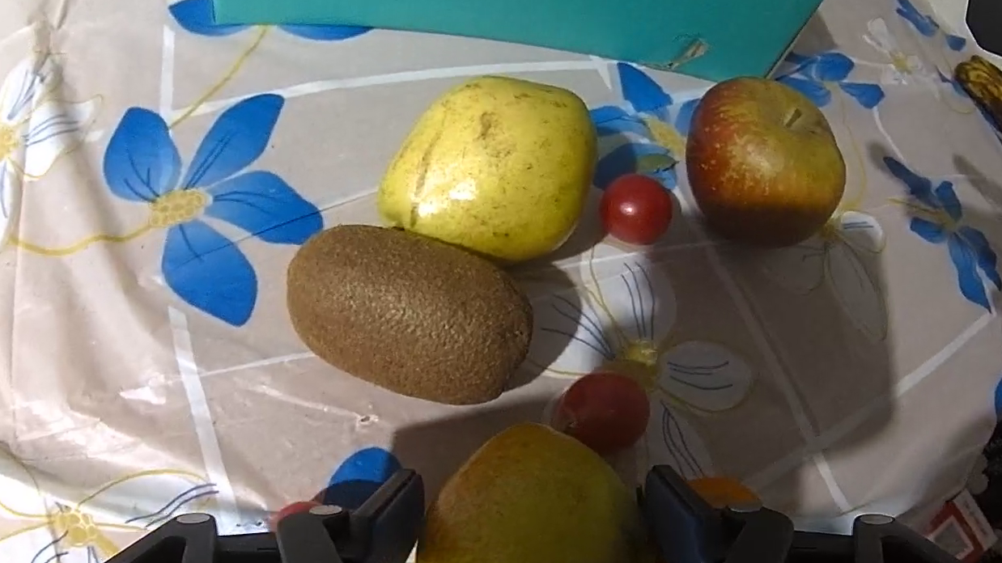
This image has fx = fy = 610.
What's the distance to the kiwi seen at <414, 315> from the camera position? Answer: 6.0 inches.
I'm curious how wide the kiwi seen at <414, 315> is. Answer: 1.7 inches.
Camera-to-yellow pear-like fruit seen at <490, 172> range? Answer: 6.5 inches.
